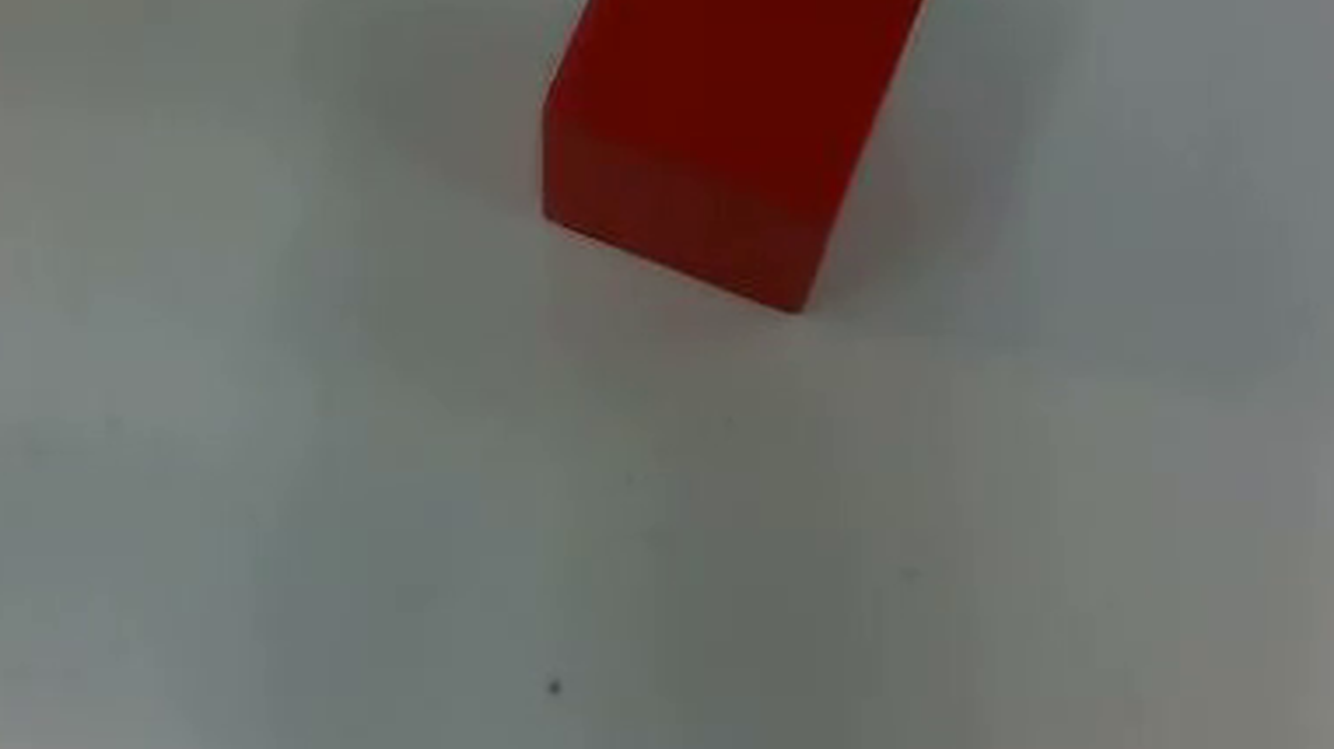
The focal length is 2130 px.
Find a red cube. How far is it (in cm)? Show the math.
Location: (737, 75)
Opposite edges: (576, 22), (869, 138)
Apparent size = √((869 − 576)² + (138 − 22)²) = 315 px
Actual size ≈ 4.9 cm
Distance = focal length × actual size ÷ apparent size = 2130 × 4.9 ÷ 315 = 33.1 cm
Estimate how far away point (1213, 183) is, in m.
0.38
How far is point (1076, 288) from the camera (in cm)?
37.1
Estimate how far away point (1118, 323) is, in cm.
37.0
